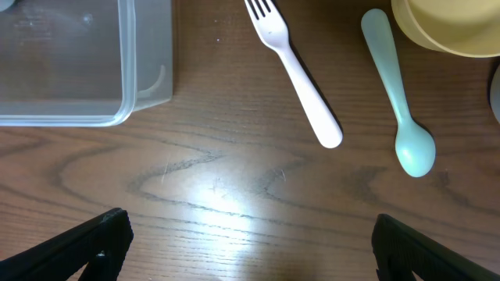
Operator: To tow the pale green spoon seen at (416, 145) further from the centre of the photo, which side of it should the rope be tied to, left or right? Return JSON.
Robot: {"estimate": "right"}
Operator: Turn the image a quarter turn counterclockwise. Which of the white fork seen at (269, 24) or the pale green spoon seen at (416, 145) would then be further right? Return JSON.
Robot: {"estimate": "the pale green spoon"}
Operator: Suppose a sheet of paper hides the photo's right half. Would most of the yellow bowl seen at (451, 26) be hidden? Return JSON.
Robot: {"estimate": "yes"}
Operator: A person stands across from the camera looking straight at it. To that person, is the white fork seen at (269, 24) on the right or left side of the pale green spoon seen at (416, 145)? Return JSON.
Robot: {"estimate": "right"}
